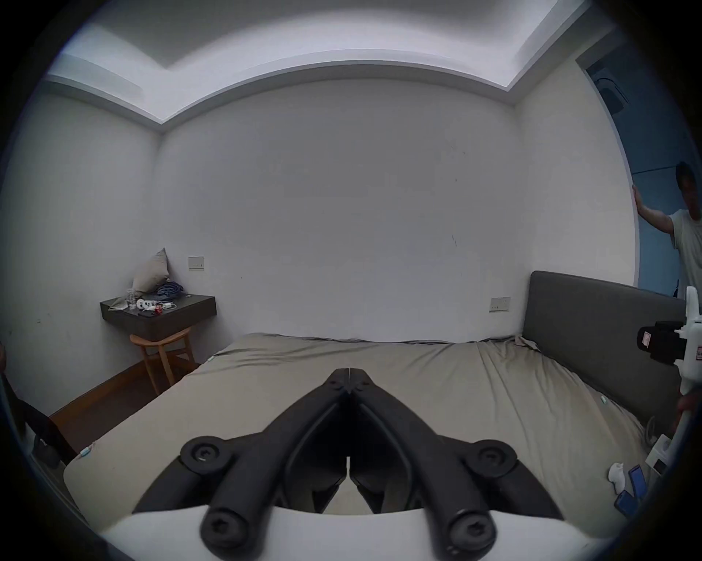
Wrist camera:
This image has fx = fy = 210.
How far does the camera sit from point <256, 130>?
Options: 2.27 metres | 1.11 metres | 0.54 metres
1.11 metres
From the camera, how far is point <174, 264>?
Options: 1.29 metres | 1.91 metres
1.29 metres
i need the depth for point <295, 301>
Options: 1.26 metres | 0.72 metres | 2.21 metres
1.26 metres
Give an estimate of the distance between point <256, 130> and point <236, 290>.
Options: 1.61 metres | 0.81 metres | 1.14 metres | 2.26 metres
1.14 metres
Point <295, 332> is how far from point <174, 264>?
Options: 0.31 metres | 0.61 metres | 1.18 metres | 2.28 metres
1.18 metres
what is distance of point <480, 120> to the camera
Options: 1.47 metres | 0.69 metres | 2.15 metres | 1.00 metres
1.00 metres
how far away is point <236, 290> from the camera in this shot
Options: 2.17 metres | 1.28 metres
1.28 metres
